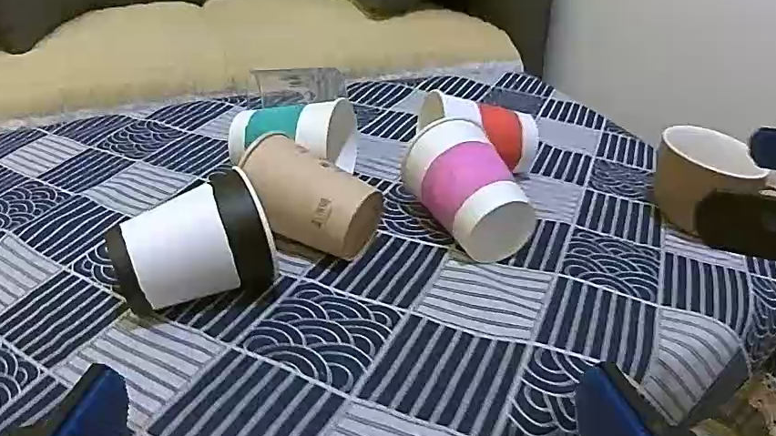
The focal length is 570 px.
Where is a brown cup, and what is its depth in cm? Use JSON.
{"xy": [319, 206], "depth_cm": 35.3}
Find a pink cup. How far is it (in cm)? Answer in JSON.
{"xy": [455, 173], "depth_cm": 37.3}
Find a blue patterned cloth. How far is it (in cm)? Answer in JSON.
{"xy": [324, 431], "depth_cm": 25.5}
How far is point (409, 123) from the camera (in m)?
0.580
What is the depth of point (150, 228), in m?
0.305
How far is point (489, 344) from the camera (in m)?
0.307
